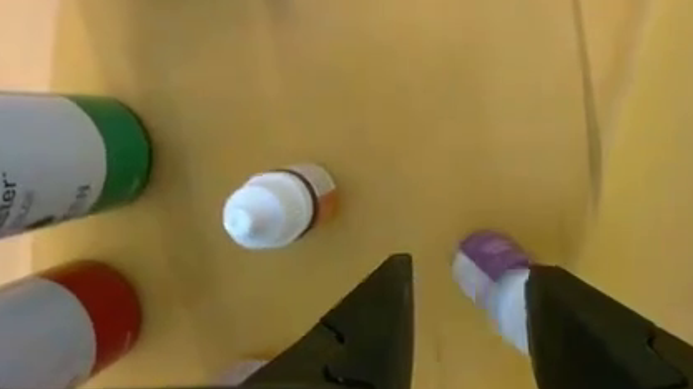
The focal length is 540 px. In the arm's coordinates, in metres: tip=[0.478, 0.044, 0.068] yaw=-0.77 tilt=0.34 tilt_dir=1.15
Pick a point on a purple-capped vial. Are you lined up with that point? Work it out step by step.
Purple-capped vial: pixel (492, 280)
Spot straight below the gripper: (481, 252)
Error right in the picture ≈ 0.003 m
Error up in the picture ≈ -0.006 m
Picture right, in the arm's axes = (cos(yaw), sin(yaw)) = (cos(-0.77), sin(-0.77)) = (0.718, -0.696)
Picture up, in the arm's axes = (-sin(yaw), cos(yaw)) = (0.696, 0.718)
Move = error right × picture right + error up × picture up = 0.003 × (0.718, -0.696) + (-0.006) × (0.696, 0.718) = (-0.002, -0.006) m
New position = tip + move = (0.478, 0.044) + (-0.002, -0.006) = (0.476, 0.038) m
Length of the move = √((-0.002)² + (-0.006)²) = 0.006 m
Lined up (within 0.02 m)? 0.006 < 0.02, so yes
